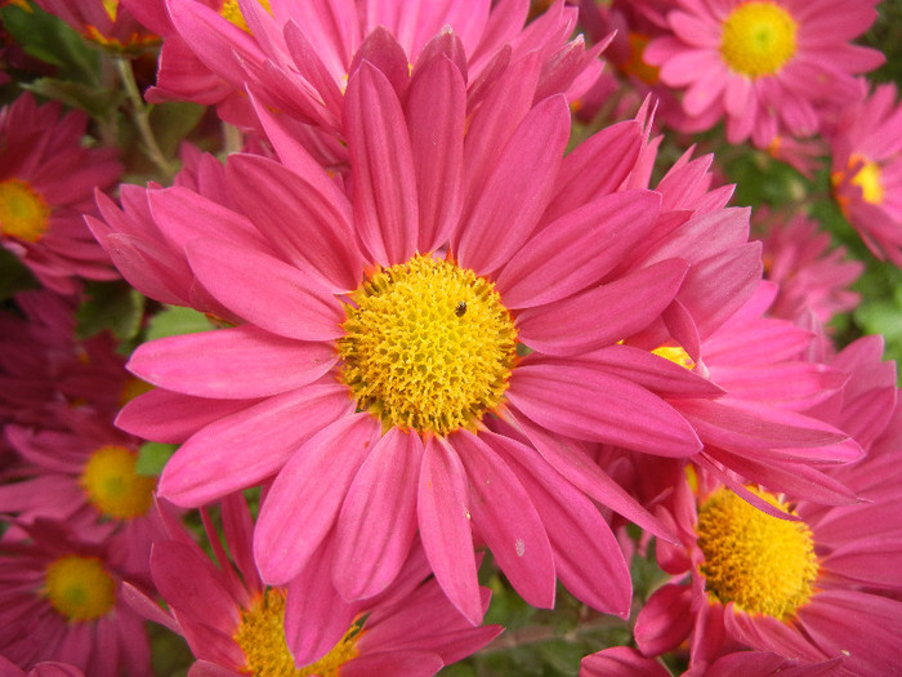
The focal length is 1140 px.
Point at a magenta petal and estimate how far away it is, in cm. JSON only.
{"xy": [232, 364], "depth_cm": 11.2}
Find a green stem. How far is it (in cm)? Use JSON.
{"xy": [143, 120], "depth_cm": 16.0}
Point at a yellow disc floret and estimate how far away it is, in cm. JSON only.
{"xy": [427, 346], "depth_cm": 12.8}
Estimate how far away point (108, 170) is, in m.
0.17
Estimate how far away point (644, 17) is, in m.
0.21
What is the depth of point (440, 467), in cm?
12.0
